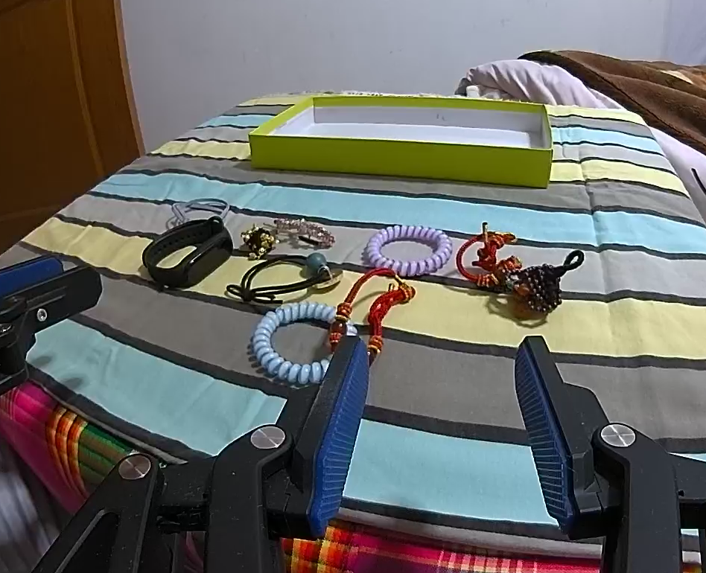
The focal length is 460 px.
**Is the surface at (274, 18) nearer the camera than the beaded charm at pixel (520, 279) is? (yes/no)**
no

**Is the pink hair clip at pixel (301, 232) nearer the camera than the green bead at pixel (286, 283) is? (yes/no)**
no

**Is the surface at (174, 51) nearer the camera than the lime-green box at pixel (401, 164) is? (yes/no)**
no

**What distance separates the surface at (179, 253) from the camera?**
0.321 m

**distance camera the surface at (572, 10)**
1.318 m

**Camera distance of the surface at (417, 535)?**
0.145 m

